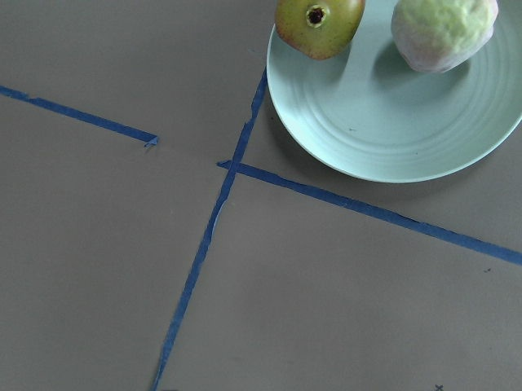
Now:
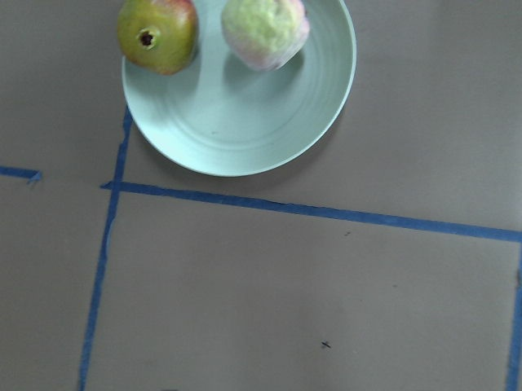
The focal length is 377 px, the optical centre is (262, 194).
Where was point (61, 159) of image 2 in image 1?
[182, 129]
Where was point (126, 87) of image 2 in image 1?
[268, 65]
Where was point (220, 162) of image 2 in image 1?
[356, 163]
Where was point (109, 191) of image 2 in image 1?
[225, 171]
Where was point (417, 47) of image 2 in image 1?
out of view
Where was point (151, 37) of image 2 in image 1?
[322, 14]
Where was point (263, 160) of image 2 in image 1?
[406, 169]
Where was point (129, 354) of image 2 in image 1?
[216, 344]
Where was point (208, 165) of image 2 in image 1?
[340, 163]
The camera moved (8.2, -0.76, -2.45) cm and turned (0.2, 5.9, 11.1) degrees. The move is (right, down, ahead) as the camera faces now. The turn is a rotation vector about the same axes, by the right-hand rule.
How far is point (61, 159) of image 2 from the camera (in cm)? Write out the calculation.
In image 1: (182, 129)
Lens distortion: small
Corrected for the turn = (182, 129) rotated by (-0.2, -5.9, -11.1) degrees = (129, 149)
Shift in x = 129 - 61 = 68 px
Pixels from centre = 129 - 262 = -133 px
Depth = (focal length * move right - pixels from centre * move ahead) / shift = (377 * 8.2 - (-133) * (-2.45)) / 68 = (3091.4 - 325.85) / 68 = 2765.55 / 68 = 40.7 cm
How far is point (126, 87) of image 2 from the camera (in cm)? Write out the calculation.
In image 1: (268, 65)
Lens distortion: small
Corrected for the turn = (268, 65) rotated by (-0.2, -5.9, -11.1) degrees = (204, 71)
Shift in x = 204 - 126 = 78 px
Pixels from centre = 204 - 262 = -58 px
Depth = (focal length * move right - pixels from centre * move ahead) / shift = (377 * 8.2 - (-58) * (-2.45)) / 78 = (3091.4 - 142.1) / 78 = 2949.3 / 78 = 37.8 cm
